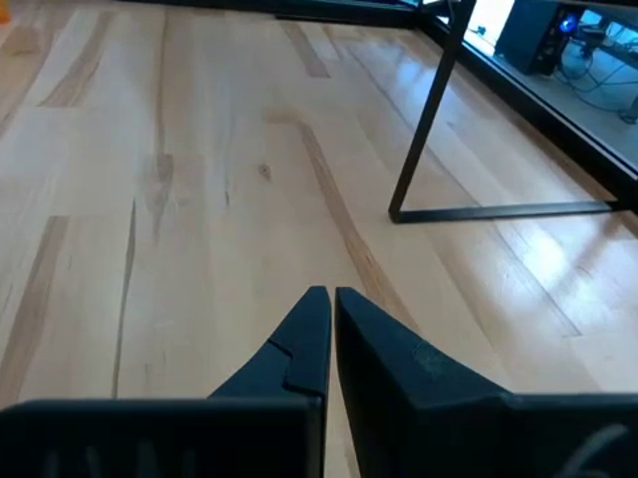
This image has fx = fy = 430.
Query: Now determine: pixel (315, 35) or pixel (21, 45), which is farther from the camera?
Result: pixel (315, 35)
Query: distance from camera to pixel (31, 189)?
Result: 9.7 inches
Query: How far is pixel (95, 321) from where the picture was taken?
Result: 7.5 inches
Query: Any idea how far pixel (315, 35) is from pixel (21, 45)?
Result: 12.3 inches
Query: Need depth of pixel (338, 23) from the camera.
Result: 22.8 inches
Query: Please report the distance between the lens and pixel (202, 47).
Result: 17.6 inches
